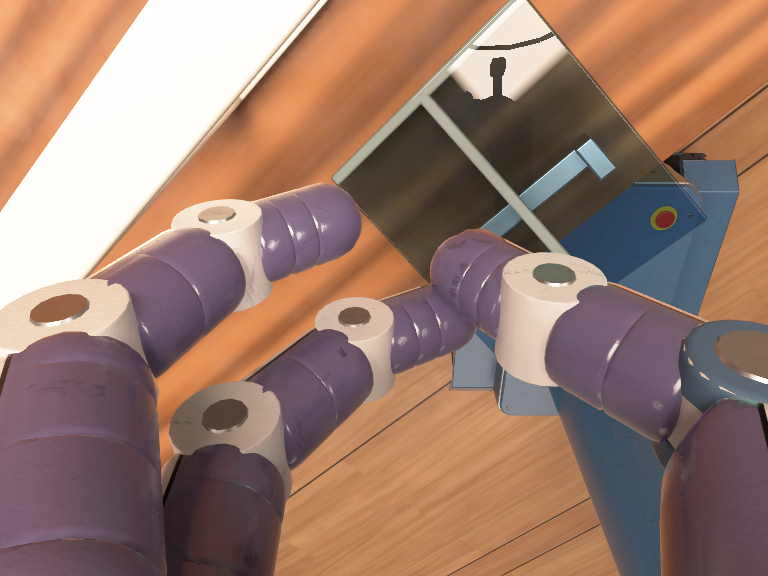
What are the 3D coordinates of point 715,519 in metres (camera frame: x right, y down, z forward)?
(0.035, 0.025, 0.060)

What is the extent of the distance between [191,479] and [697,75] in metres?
0.461

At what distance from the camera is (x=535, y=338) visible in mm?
99

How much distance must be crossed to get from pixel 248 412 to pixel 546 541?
215.9cm

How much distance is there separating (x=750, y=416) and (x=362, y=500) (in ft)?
6.307

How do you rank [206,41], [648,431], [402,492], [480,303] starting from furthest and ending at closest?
[402,492] → [206,41] → [480,303] → [648,431]

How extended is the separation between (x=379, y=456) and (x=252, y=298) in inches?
67.99

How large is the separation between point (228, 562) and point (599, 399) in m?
0.061

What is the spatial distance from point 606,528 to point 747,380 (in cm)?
91.4

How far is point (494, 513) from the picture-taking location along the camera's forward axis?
1.896 m

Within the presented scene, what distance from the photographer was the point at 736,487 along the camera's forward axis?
2.43 inches

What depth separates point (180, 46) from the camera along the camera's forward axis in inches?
5.29

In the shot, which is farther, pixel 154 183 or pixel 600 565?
pixel 600 565

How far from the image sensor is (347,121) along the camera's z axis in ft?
1.418

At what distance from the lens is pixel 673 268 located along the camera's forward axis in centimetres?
109.0

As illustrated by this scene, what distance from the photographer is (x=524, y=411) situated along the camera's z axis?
127.8 centimetres

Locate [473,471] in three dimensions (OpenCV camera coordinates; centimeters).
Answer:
(28.4, 58.2, 178.7)

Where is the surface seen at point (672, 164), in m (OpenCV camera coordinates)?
(0.596, -0.255, 1.164)

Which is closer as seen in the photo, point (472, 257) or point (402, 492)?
point (472, 257)

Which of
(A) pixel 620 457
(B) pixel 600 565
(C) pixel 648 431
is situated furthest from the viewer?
(B) pixel 600 565

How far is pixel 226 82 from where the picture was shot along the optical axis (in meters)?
0.139

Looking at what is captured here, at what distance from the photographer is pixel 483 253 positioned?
0.111m

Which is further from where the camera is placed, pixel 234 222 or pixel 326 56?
pixel 326 56
